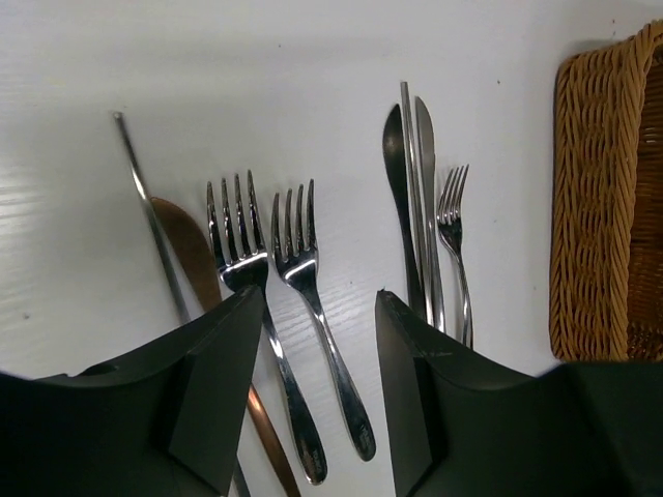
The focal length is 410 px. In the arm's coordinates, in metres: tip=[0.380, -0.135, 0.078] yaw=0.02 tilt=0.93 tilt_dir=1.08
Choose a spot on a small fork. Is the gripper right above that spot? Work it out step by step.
Small fork: pixel (295, 266)
Going straight down, the gripper lands at: (250, 274)
Error right in the picture ≈ 0.025 m
Error up in the picture ≈ 0.001 m
Picture right, in the arm's axes = (cos(yaw), sin(yaw)) = (cos(0.02), sin(0.02)) = (1.000, 0.020)
Picture up, in the arm's axes = (-sin(yaw), cos(yaw)) = (-0.020, 1.000)
Move = error right × picture right + error up × picture up = 0.025 × (1.000, 0.020) + 0.001 × (-0.020, 1.000) = (0.025, 0.002) m
Target = tip + move = (0.380, -0.135) + (0.025, 0.002) = (0.405, -0.133) m
Length of the move = √(0.025² + 0.002²) = 0.025 m
Lined up (within 0.02 m)? 0.025 ≥ 0.02, so no
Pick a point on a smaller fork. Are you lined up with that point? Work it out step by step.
Smaller fork: pixel (450, 225)
Going straight down, the gripper lands at: (250, 274)
Error right in the picture ≈ 0.142 m
Error up in the picture ≈ 0.022 m
Picture right, in the arm's axes = (cos(yaw), sin(yaw)) = (cos(0.02), sin(0.02)) = (1.000, 0.020)
Picture up, in the arm's axes = (-sin(yaw), cos(yaw)) = (-0.020, 1.000)
Move = error right × picture right + error up × picture up = 0.142 × (1.000, 0.020) + 0.022 × (-0.020, 1.000) = (0.142, 0.025) m
Target = tip + move = (0.380, -0.135) + (0.142, 0.025) = (0.522, -0.110) m
Length of the move = √(0.142² + 0.025²) = 0.144 m
Lined up (within 0.02 m)? 0.144 ≥ 0.02, so no
